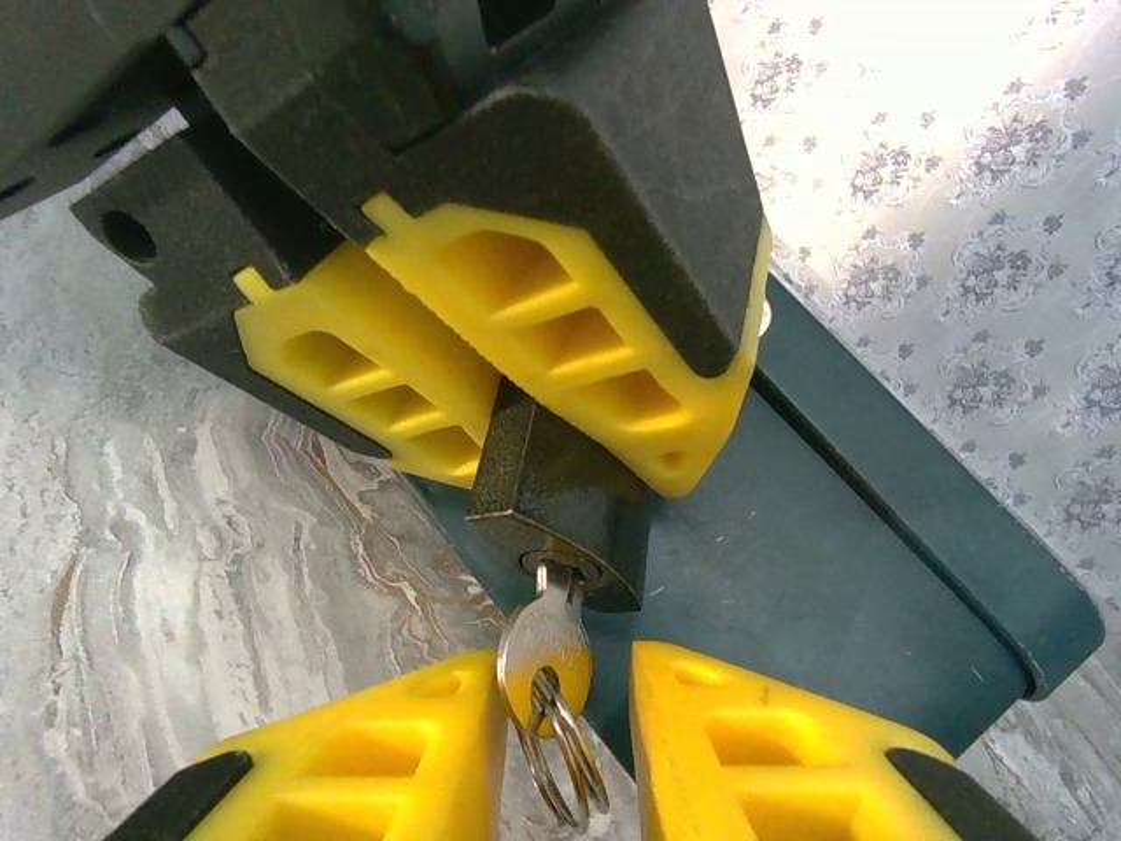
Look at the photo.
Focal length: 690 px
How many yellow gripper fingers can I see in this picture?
Four yellow fingers
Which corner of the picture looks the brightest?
The top right corner is the brightest, with the pale patterned surface looking washed out there.
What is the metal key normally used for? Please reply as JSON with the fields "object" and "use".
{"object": "key", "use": "opening and closing a lock"}
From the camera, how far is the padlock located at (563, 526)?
8.3 centimeters
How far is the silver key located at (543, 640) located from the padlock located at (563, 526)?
1.6 centimeters
